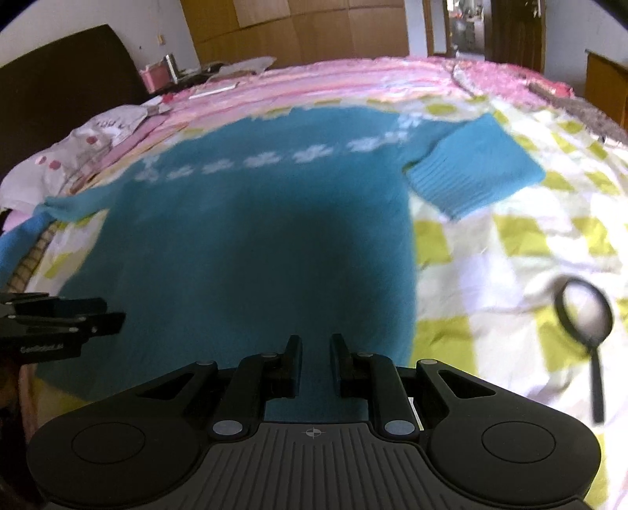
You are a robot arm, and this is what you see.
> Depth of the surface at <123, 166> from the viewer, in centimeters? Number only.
60.8
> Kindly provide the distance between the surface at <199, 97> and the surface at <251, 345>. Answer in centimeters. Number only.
119.9
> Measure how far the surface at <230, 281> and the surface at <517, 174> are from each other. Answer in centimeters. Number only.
32.5
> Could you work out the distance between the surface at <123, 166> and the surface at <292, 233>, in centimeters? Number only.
63.0
